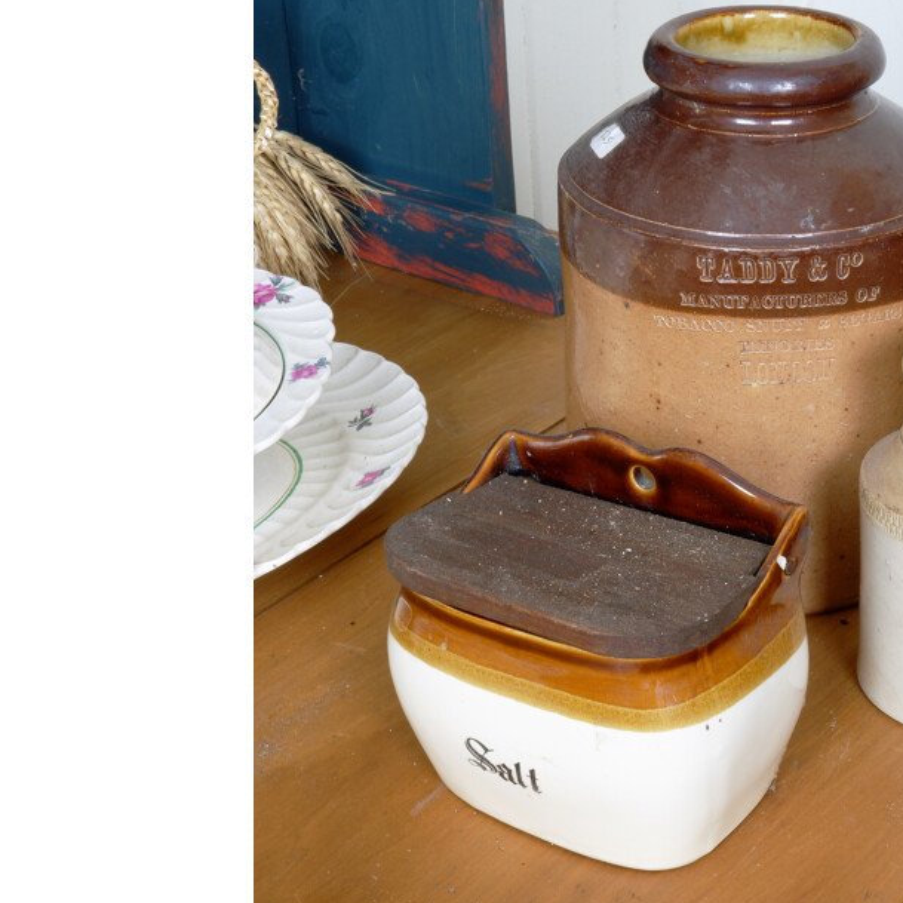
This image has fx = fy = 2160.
> Estimate, in the real 3D scene, the distance from the spot at pixel x=340, y=157 to the decorative floral plate @ x=335, y=457.
A. 188 millimetres
B. 384 millimetres
B
> Going by depth from the camera, is the stoneware crock @ x=758, y=261 the nearer one relative to the spot at pixel x=341, y=282?
A. Yes
B. No
A
> Can you tell me whether the spot at pixel x=877, y=301 or the decorative floral plate @ x=335, y=457 is closer to the camera?
A. the decorative floral plate @ x=335, y=457
B. the spot at pixel x=877, y=301
B
> How far into the scene is the wooden lid on salt container, counting from the camera?
A. 443 millimetres
B. 837 millimetres
C. 2985 millimetres
D. 1581 millimetres
B
> camera to the spot at pixel x=340, y=157 longer than camera to the spot at pixel x=765, y=343?
A. No
B. Yes
B
> What is the direct line distance between the wooden lid on salt container @ x=598, y=544 and the stoneware crock @ x=758, y=261?
A. 74 millimetres
B. 132 millimetres
B
> If you measured straight from the spot at pixel x=765, y=343 to the spot at pixel x=877, y=301 with a ruler, what would you get?
A. 49 millimetres
B. 33 millimetres
C. 109 millimetres
D. 73 millimetres
A
